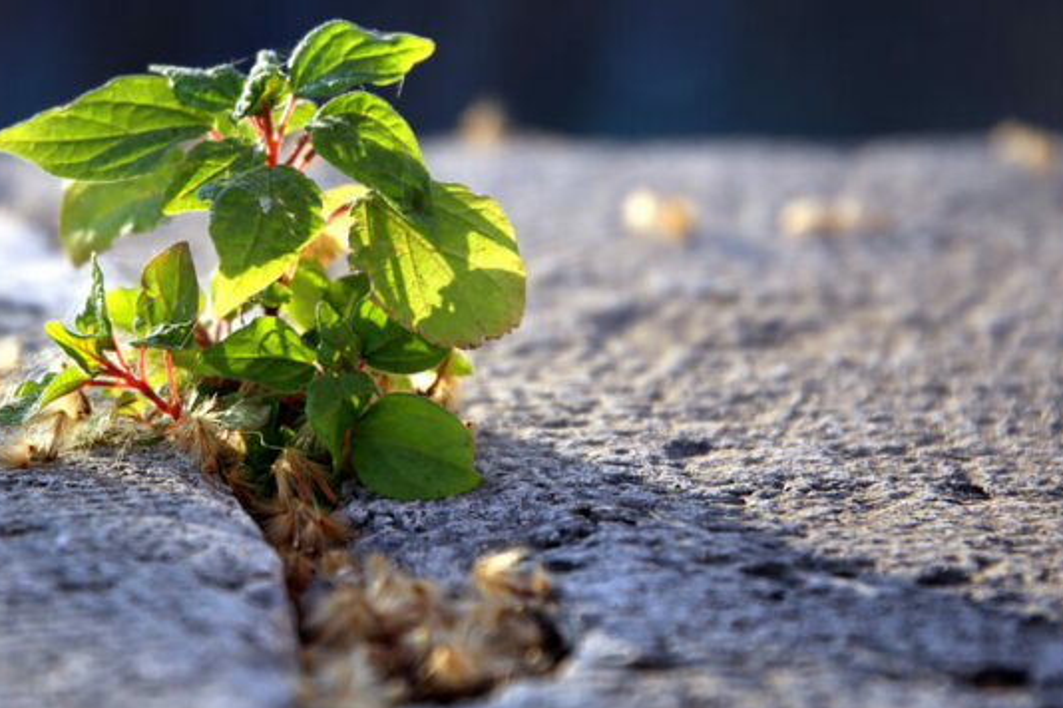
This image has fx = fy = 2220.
straight-line distance the green leaf at (106, 130) to the small plant at (281, 281) (cm): 3
which nearer the spot at pixel (510, 629) vs the small plant at (281, 281): spot at pixel (510, 629)
distance from camera to the green leaf at (106, 130) (cm): 29
lens-to-spot at pixel (936, 625) distance (cm): 26
estimated depth of the spot at pixel (502, 637) (cm): 26
